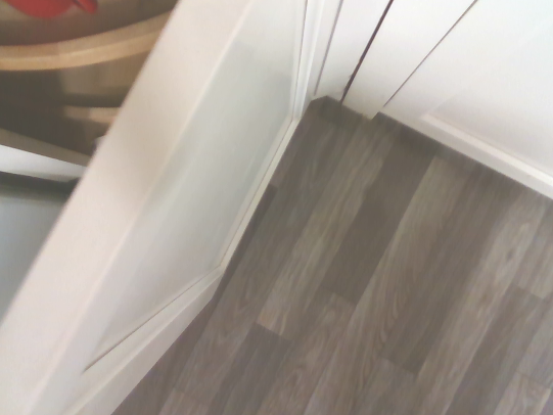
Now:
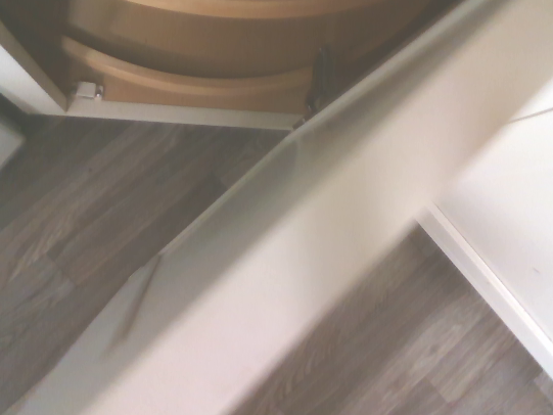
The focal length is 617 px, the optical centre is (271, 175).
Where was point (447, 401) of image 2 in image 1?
[541, 297]
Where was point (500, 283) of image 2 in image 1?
[541, 172]
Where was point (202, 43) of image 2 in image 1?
hidden
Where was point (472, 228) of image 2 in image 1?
[488, 132]
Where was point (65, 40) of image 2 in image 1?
[68, 109]
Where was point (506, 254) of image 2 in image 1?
[527, 144]
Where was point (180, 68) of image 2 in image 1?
hidden
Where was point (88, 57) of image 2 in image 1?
[91, 116]
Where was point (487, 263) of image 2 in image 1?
[519, 158]
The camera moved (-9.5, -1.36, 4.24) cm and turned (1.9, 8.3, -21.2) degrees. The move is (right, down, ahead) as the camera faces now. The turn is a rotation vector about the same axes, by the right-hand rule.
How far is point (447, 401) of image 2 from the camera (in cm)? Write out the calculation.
In image 1: (541, 297)
Lens distortion: small
With the camera's turn undone = (541, 297) rotated by (-1.9, -8.3, 21.2) degrees = (381, 383)
Disparity in x = 381 − 447 = -66 px
Pixels from centre = 381 − 271 = 110 px
Depth = (focal length × move right − pixels from centre × move ahead) / disparity = (617 × (-9.5) − 110 × 4.24) / (-66) = (-5861.5 − 466.4) / (-66) = -6327.9 / (-66) = 95.9 cm
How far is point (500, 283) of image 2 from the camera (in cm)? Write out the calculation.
In image 1: (541, 172)
Lens distortion: small
With the camera's turn undone = (541, 172) rotated by (-1.9, -8.3, 21.2) degrees = (423, 269)
Disparity in x = 423 − 500 = -77 px
Pixels from centre = 423 − 271 = 152 px
Depth = (focal length × move right − pixels from centre × move ahead) / disparity = (617 × (-9.5) − 152 × 4.24) / (-77) = (-5861.5 − 644.48) / (-77) = -6505.98 / (-77) = 84.5 cm
